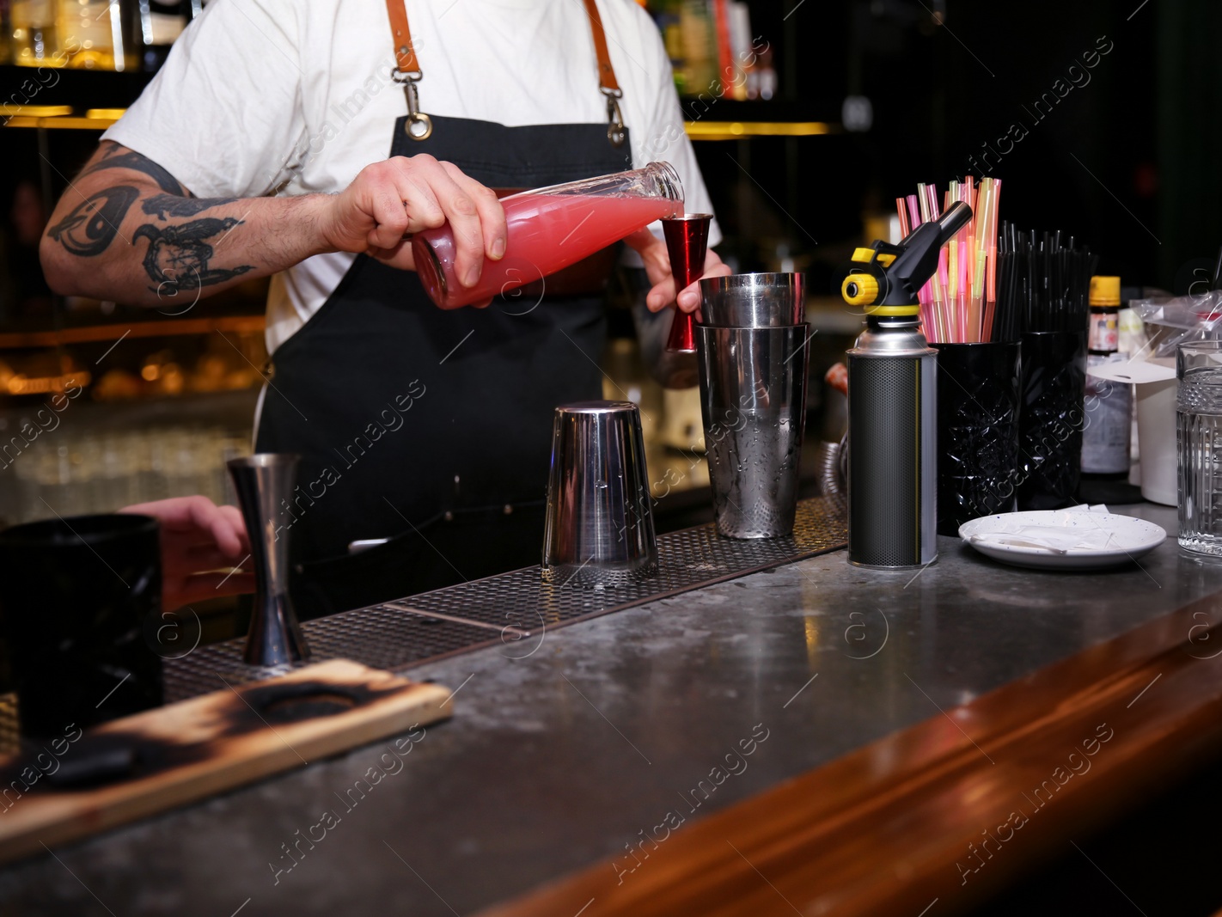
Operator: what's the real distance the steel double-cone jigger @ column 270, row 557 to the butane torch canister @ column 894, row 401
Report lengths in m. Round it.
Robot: Roughly 0.5 m.
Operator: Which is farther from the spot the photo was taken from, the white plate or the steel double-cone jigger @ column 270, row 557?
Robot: The white plate.
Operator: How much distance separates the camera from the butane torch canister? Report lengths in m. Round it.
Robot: Roughly 1.3 m.
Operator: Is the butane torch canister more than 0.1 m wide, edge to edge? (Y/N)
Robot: N.
